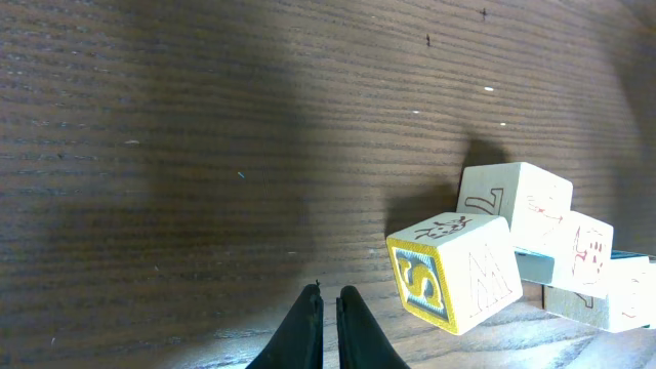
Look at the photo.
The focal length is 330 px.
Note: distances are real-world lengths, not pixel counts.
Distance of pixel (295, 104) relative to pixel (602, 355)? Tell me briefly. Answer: Just about 219 millimeters.
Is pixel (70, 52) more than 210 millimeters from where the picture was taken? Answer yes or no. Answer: No
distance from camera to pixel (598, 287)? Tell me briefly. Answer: 135 millimeters or so.
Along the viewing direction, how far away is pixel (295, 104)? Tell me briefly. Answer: I'd say 117 millimeters.
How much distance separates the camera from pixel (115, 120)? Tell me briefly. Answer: Close to 94 millimeters.
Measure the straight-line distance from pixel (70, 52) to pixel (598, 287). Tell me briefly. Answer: The distance is about 202 millimeters.
